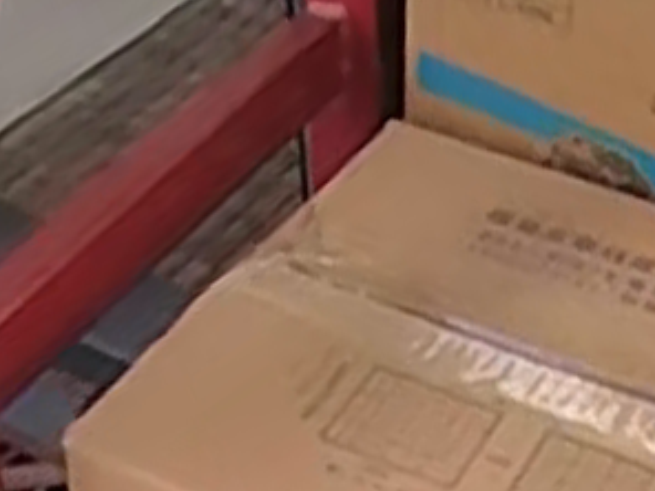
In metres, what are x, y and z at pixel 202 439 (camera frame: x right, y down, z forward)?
(-0.043, 0.066, 0.592)

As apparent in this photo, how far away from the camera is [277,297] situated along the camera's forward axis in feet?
2.098

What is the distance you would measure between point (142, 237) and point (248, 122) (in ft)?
0.294

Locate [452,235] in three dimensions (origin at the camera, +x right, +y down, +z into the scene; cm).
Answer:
(5.1, -0.4, 69.1)

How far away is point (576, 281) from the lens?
2.172 feet

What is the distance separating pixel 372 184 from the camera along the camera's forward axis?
71.3 centimetres

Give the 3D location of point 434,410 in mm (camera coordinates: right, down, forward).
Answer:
(38, 58, 602)

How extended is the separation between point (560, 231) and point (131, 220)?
17.5cm

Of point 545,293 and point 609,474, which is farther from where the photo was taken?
point 545,293

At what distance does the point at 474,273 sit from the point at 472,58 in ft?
0.330

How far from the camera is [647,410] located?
602mm

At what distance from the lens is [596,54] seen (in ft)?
2.241

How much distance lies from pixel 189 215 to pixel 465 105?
0.432ft

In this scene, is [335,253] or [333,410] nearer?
[333,410]

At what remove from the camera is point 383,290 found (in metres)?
0.650

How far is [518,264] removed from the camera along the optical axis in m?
0.676

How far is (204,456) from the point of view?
589 mm

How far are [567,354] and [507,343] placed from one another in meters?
0.023

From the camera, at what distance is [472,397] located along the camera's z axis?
0.608 meters

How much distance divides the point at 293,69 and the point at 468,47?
0.268ft
